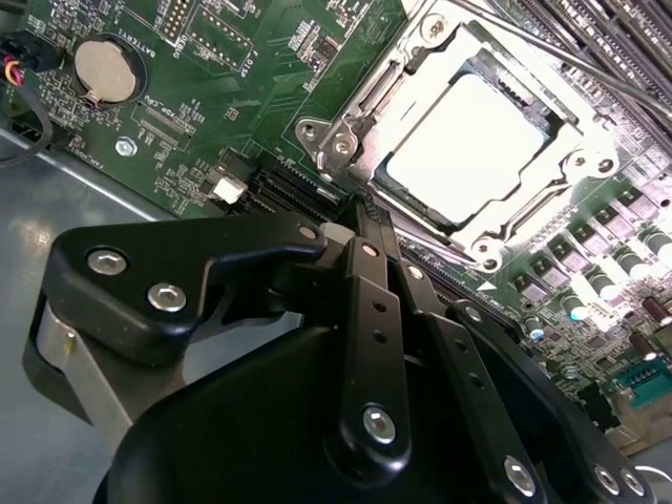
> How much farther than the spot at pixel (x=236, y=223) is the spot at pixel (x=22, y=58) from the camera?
2.3 cm
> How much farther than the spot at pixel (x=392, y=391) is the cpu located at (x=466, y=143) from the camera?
7.0 cm
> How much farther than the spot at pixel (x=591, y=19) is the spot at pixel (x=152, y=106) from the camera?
2.4 cm
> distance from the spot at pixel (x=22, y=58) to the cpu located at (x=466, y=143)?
14.5 cm
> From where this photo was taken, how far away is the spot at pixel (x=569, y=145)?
14.3 cm
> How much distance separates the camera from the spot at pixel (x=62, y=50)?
13.9 cm
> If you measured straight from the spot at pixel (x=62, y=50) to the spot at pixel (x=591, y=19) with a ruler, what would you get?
17.1 cm
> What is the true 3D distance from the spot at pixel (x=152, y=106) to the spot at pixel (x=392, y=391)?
13.2 cm
